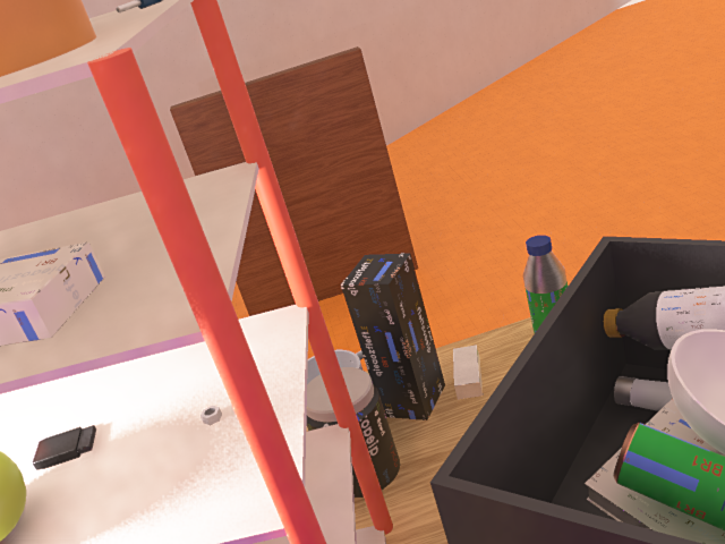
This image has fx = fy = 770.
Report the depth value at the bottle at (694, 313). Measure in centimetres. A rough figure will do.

75

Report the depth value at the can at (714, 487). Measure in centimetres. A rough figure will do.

58

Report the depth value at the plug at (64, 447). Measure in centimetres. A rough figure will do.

56

